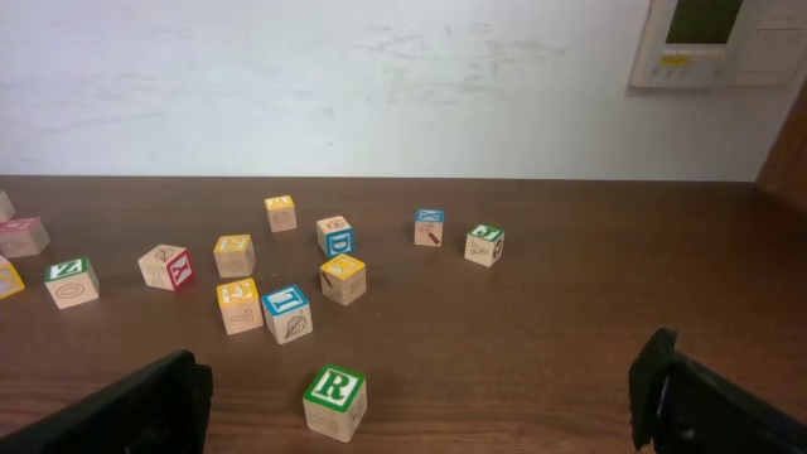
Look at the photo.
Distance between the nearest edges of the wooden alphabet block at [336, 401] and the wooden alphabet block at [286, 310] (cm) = 6.6
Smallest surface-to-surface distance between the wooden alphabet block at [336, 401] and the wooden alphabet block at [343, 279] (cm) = 9.6
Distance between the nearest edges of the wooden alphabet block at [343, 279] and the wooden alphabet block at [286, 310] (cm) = 3.0
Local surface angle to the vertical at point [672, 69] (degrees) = 1
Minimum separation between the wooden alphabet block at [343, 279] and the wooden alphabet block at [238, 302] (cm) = 5.5
